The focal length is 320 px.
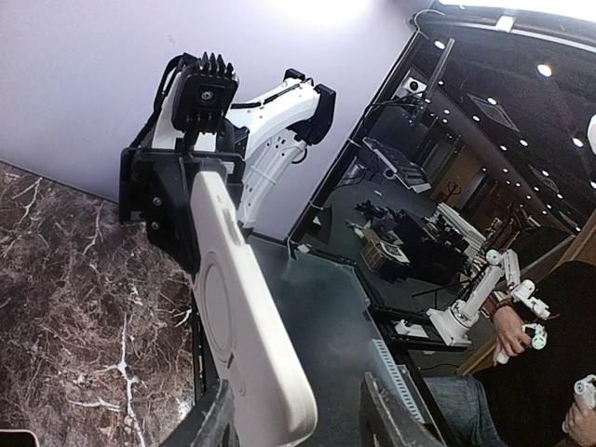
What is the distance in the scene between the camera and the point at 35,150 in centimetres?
61.5

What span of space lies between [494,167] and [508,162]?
0.26 meters

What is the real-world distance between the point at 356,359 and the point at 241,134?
1.776 feet

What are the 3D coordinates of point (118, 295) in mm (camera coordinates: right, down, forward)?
(-294, 121, 484)

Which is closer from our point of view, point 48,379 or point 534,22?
point 48,379

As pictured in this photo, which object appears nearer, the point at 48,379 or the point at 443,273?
the point at 48,379

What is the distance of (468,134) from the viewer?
4.52 m

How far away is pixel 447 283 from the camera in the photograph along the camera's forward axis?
378.5cm

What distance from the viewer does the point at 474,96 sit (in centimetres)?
413.5

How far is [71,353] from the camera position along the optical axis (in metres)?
0.35

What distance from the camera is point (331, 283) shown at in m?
0.90

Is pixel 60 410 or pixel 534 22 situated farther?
pixel 534 22

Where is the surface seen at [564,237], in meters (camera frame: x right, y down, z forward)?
(2.159, 0.103, 1.866)

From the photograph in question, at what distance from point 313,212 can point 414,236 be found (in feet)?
9.75

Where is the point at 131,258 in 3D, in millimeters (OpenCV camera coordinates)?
(-310, 66, 572)

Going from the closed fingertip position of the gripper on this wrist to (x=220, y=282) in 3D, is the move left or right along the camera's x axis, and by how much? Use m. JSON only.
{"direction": "left", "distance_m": 0.036}

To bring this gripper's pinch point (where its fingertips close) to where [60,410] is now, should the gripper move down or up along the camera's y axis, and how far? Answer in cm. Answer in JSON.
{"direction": "down", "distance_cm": 17.6}

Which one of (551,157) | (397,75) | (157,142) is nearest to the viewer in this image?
(157,142)

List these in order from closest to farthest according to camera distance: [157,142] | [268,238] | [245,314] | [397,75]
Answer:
[245,314] < [157,142] < [397,75] < [268,238]

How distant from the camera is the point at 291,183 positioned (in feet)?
2.78

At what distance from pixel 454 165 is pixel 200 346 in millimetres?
5070

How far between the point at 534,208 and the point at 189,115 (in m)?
5.14

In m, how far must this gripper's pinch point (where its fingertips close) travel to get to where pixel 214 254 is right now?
0.08

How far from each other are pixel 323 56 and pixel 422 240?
3.13 metres

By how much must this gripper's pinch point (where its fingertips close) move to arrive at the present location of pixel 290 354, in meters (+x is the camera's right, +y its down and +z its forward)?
(-0.003, -0.007, 0.017)

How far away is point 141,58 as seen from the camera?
58.3 cm

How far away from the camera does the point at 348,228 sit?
12.481 feet
